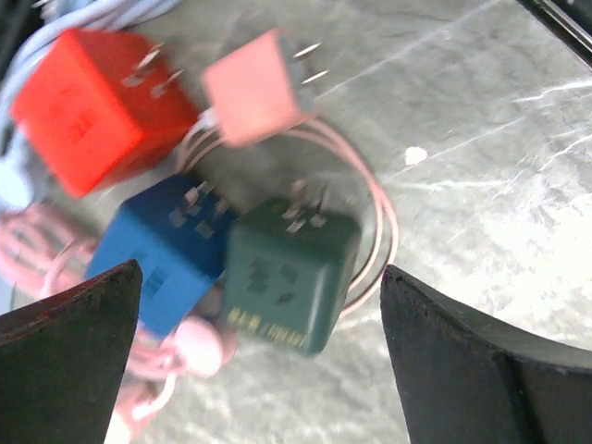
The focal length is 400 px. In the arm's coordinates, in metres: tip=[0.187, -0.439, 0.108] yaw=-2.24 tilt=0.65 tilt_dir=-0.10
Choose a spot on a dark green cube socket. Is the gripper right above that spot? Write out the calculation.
Dark green cube socket: pixel (293, 244)
Where the gripper would land: (292, 240)
Gap right in the picture: about 0.001 m
Gap up in the picture: about -0.002 m
Picture right, in the arm's axes = (cos(yaw), sin(yaw)) = (cos(-2.24), sin(-2.24)) = (-0.620, -0.784)
Picture up, in the arm's axes = (-sin(yaw), cos(yaw)) = (0.784, -0.620)
Move = gap right * picture right + gap up * picture up = 0.001 * (-0.620, -0.784) + (-0.002) * (0.784, -0.620) = (-0.002, 0.000) m
Target = tip + move = (0.187, -0.439) + (-0.002, 0.000) = (0.185, -0.439) m
Distance to move = sqrt((-0.002)^2 + 0.000^2) = 0.002 m
Lined up (within 0.02 m)? 0.002 < 0.02, so yes
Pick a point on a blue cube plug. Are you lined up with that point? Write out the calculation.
Blue cube plug: pixel (167, 230)
Where the gripper would land: (292, 240)
Gap right in the picture: about -0.065 m
Gap up in the picture: about -0.004 m
Picture right, in the arm's axes = (cos(yaw), sin(yaw)) = (cos(-2.24), sin(-2.24)) = (-0.620, -0.784)
Picture up, in the arm's axes = (-sin(yaw), cos(yaw)) = (0.784, -0.620)
Move = gap right * picture right + gap up * picture up = -0.065 * (-0.620, -0.784) + (-0.004) * (0.784, -0.620) = (0.037, 0.053) m
Target = tip + move = (0.187, -0.439) + (0.037, 0.053) = (0.224, -0.386) m
Distance to move = sqrt(0.037^2 + 0.053^2) = 0.065 m
Lined up (within 0.02 m)? 0.065 >= 0.02, so no
